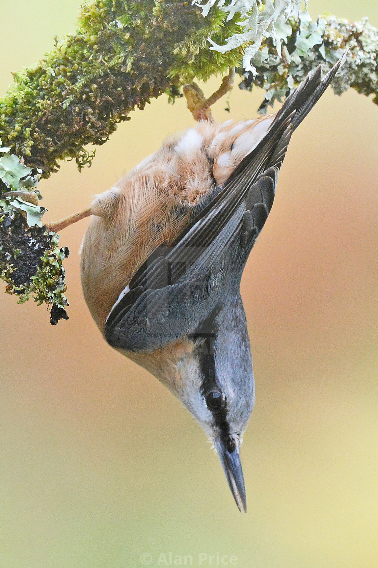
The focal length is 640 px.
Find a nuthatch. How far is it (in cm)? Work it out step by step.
Position in the image: (190, 262)
Edges: (207, 105), (238, 504)
Apparent span = sqrt((238 - 207)^2 + (504 - 105)^2) = 400 px
Physical span ≈ 10.9 cm
Depth = focal length * physical span / apparent span = 640 * 10.9 / 400 = 17.4 cm
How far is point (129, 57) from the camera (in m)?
0.154
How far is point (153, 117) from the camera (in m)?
0.173
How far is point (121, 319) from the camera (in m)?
0.172
